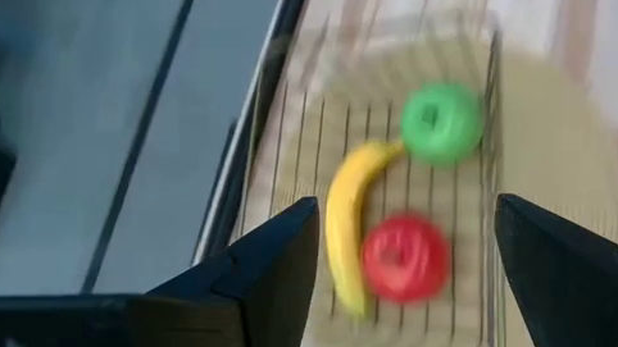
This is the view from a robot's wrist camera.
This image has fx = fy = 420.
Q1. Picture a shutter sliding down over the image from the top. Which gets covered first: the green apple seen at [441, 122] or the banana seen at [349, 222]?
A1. the green apple

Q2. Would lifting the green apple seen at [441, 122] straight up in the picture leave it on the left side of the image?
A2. no

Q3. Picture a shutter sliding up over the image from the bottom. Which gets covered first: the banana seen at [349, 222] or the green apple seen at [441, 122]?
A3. the banana

